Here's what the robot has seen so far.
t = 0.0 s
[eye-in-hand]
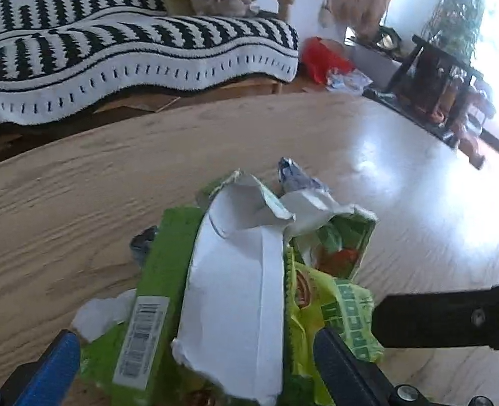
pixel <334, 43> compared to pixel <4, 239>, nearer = pixel <4, 239>
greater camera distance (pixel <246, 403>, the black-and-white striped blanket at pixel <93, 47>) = black-and-white striped blanket at pixel <93, 47>
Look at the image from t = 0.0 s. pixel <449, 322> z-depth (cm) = 8.1
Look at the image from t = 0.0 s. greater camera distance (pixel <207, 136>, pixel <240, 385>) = pixel <207, 136>
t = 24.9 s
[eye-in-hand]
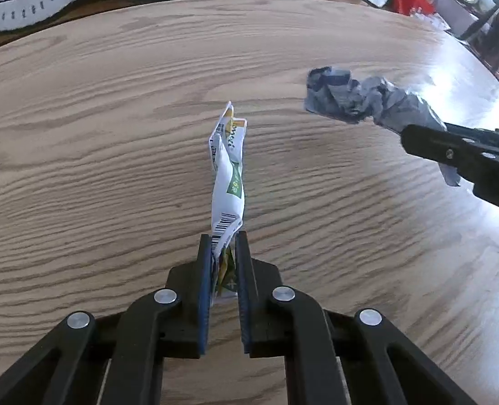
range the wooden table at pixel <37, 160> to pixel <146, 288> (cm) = 11.8
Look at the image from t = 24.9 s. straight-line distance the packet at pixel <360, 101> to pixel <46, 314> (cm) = 21.7
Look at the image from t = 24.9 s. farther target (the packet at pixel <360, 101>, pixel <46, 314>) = packet at pixel <360, 101>
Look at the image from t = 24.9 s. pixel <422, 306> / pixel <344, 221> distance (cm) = 7.9
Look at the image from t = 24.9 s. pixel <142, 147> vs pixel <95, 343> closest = pixel <95, 343>
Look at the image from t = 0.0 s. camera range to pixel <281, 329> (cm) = 11.2
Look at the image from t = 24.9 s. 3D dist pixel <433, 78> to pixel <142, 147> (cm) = 35.4
